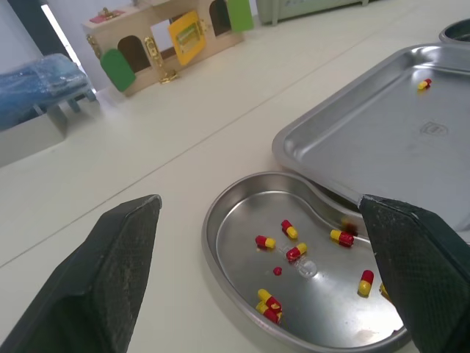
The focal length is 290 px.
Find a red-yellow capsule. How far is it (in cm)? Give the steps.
Location: (299, 250)
Endpoints: (287, 258), (306, 245)
Size in pixels = √((306 - 287)² + (258 - 245)²) = 23 px
Real size ≈ 1.8 cm
Distance = focal length · real size / size in pixels = 290 · 1.8 / 23 = 22.7 cm
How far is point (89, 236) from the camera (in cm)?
6.9
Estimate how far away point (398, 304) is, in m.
0.080
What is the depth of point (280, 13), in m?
0.691
